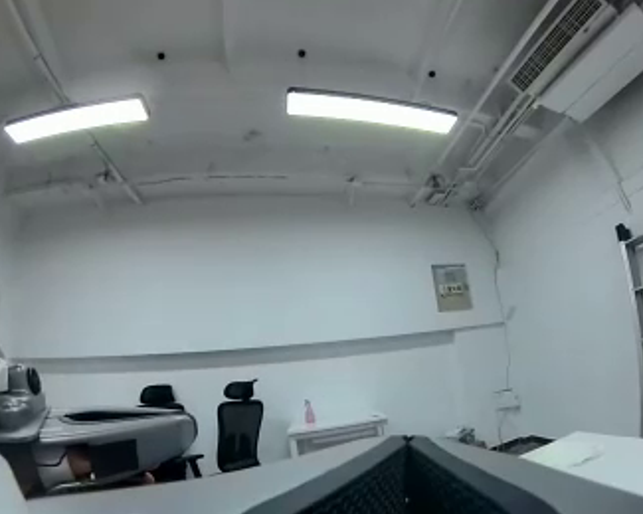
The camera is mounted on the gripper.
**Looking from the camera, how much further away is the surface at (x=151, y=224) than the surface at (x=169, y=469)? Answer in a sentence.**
The gap is 0.95 m.

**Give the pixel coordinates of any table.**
(x=632, y=467)

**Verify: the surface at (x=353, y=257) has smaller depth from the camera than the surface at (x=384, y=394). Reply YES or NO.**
NO.

